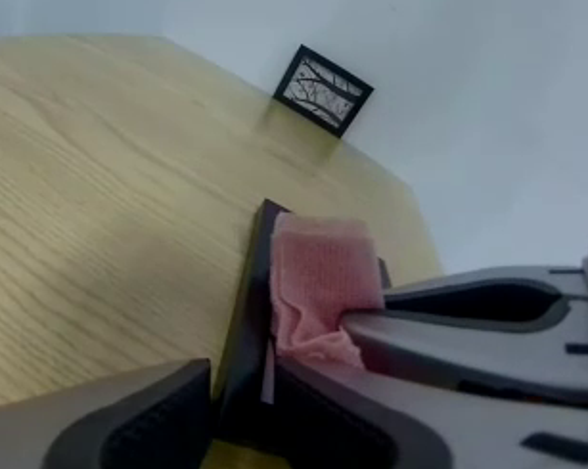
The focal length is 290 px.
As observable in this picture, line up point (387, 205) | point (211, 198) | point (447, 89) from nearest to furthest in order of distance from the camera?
point (211, 198)
point (387, 205)
point (447, 89)

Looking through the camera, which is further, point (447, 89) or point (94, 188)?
point (447, 89)

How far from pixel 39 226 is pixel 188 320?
0.289 ft

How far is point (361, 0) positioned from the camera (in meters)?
0.404

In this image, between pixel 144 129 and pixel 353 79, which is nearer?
pixel 144 129

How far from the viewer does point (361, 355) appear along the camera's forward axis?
0.119 metres

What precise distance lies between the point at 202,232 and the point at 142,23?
575 millimetres

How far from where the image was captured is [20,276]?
88 mm

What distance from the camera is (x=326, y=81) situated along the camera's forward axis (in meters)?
0.479

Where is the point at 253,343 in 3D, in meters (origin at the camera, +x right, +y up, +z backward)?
(-0.017, -0.051, -0.129)

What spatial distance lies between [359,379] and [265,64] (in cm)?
53.8

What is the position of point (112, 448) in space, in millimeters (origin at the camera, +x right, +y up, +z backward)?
(-34, -45, -44)

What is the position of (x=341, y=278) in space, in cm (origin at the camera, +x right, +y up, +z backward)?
(2.2, -2.0, -13.4)

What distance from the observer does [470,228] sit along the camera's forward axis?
58.7cm

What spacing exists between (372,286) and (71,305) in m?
0.130

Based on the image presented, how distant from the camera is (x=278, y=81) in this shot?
0.496m

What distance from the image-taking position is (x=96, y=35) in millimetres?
316

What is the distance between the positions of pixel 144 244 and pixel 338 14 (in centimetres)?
50.1

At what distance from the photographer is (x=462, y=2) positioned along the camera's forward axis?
14.90 inches

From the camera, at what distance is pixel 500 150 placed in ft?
1.623

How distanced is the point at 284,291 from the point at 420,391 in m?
0.076

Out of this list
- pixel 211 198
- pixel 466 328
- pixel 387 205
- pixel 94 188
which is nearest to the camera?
pixel 466 328
